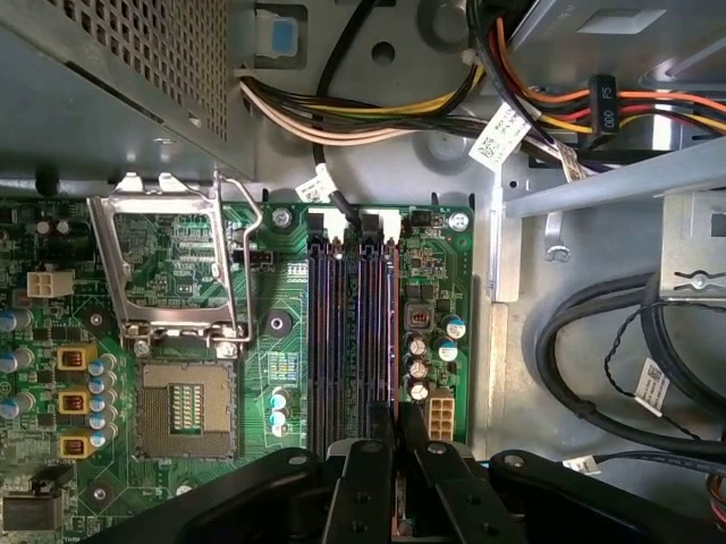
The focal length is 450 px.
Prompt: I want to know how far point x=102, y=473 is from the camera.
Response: Seen from the camera, point x=102, y=473 lies at a depth of 18.9 centimetres.

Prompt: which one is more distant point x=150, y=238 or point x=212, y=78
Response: Of the two, point x=150, y=238 and point x=212, y=78, the farther is point x=150, y=238.

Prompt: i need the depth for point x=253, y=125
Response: From where the picture was taken, point x=253, y=125 is about 18.7 centimetres away.

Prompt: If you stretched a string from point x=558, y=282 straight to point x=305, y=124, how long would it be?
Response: Taking depth into account, point x=558, y=282 and point x=305, y=124 are 13.0 centimetres apart.

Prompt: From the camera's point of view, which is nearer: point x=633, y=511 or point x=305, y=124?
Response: Weighing point x=633, y=511 against point x=305, y=124 for camera distance, the nearer is point x=633, y=511.

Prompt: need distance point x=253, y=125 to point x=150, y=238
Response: The distance of point x=253, y=125 from point x=150, y=238 is about 6.3 centimetres.

